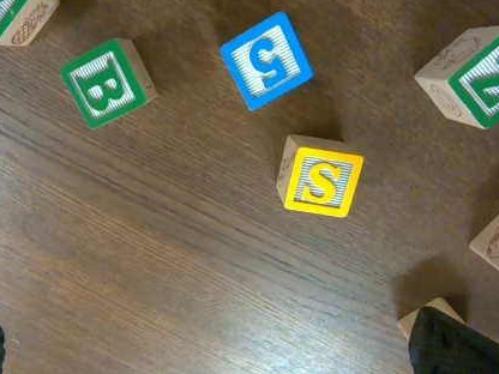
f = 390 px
[request] How far is the cube at (486, 74) from the end of the gripper fingers?
a) 28.4 centimetres
b) 15.8 centimetres
c) 50.8 centimetres
d) 91.1 centimetres
[reply] b) 15.8 centimetres
